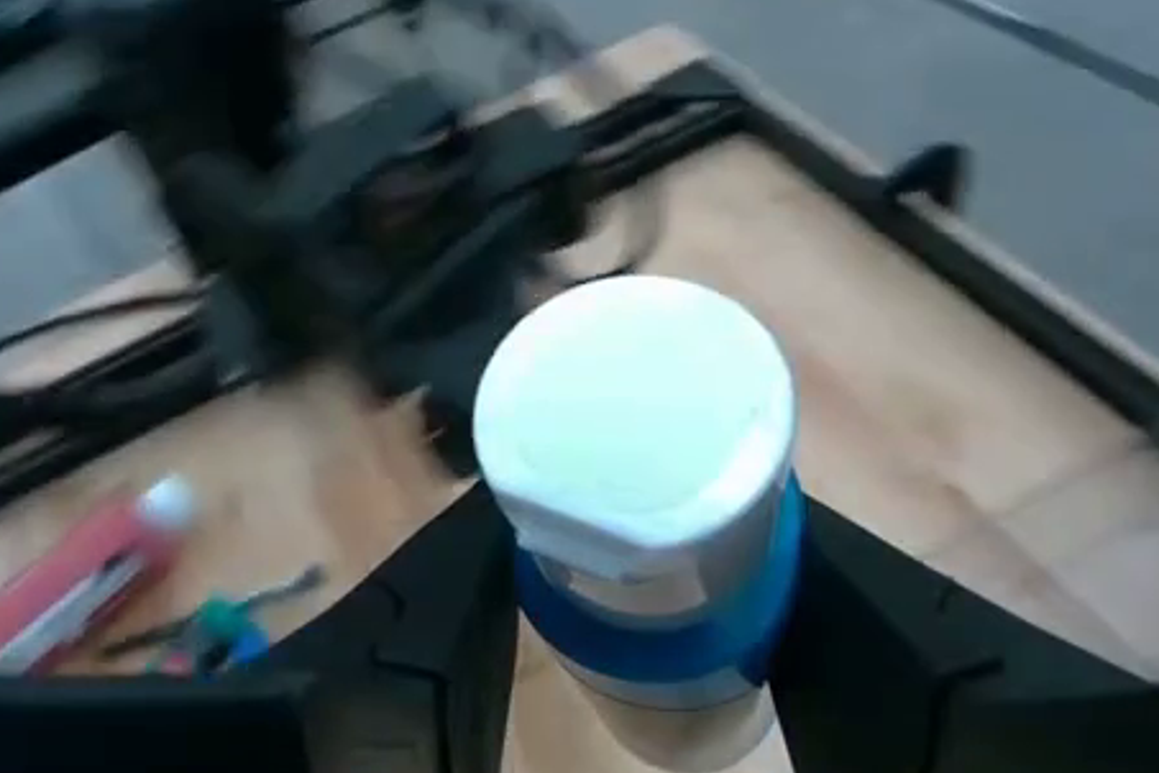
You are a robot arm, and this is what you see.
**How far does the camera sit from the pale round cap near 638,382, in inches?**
2.8 in

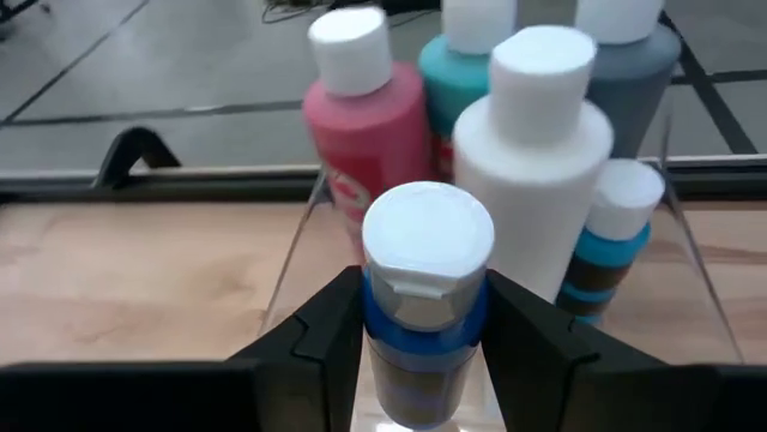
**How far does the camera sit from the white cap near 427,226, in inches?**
3.3 in

